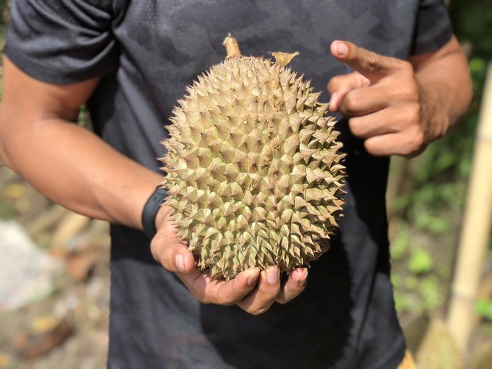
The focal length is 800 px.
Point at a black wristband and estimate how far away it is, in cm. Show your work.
Pixel: (152, 211)
Edges: (146, 234), (159, 187)
Apparent size = √((159 - 146)² + (234 - 187)²) = 49 px
Physical size ≈ 4.9 cm
Distance from the camera = focal length × physical size / apparent size = 800 × 4.9 / 49 = 80.0 cm
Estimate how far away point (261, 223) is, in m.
0.730
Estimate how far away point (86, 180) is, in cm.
82.6
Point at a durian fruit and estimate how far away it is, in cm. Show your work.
Pixel: (252, 167)
Edges: (233, 39), (261, 266)
Apparent size = √((261 - 233)² + (266 - 39)²) = 229 px
Physical size ≈ 21.0 cm
Distance from the camera = focal length × physical size / apparent size = 800 × 21.0 / 229 = 73.4 cm
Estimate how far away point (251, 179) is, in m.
0.719
